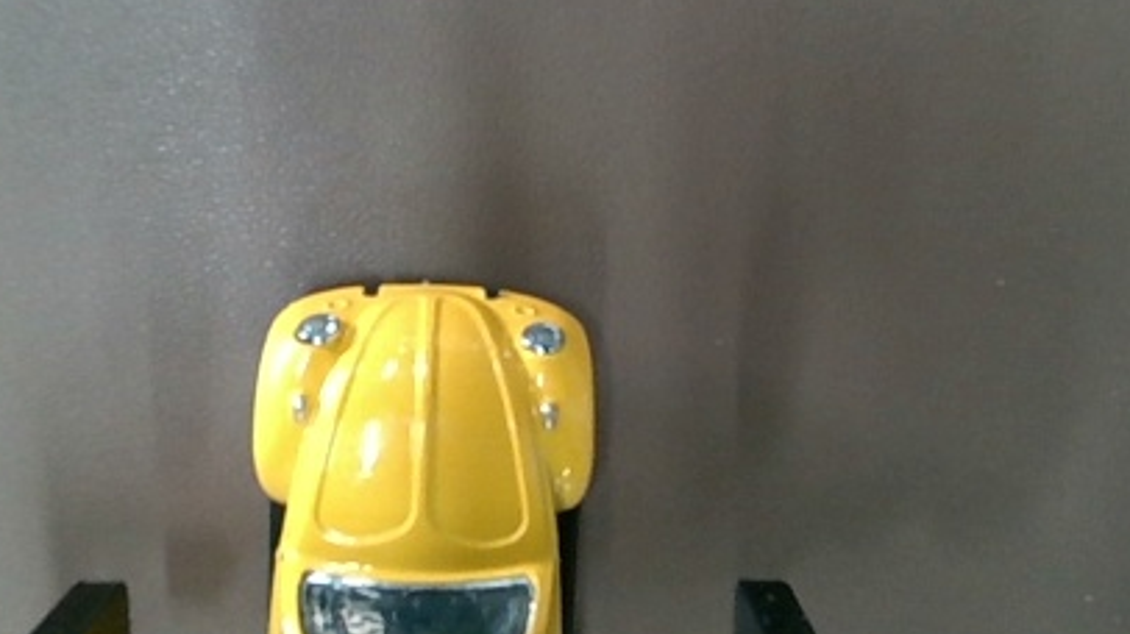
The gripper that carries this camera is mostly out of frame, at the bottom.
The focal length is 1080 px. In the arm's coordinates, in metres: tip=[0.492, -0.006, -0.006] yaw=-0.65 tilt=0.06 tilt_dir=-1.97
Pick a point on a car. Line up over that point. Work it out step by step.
Car: at (416, 574)
Going straight down, the gripper lands at: (433, 605)
Error right in the picture ~ 0.000 m
Error up in the picture ~ 0.020 m
Picture right, in the arm's axes = (cos(yaw), sin(yaw)) = (cos(-0.65), sin(-0.65)) = (0.796, -0.605)
Picture up, in the arm's axes = (-sin(yaw), cos(yaw)) = (0.605, 0.796)
Move = error right * picture right + error up * picture up = 0.000 * (0.796, -0.605) + 0.020 * (0.605, 0.796) = (0.012, 0.016) m
Goal = tip + move = (0.492, -0.006) + (0.012, 0.016) = (0.504, 0.010) m
Distance to move = sqrt(0.012**2 + 0.016**2) = 0.02000 m
Lined up before moving (within 0.02 m)? 0.02000 >= 0.02, so no
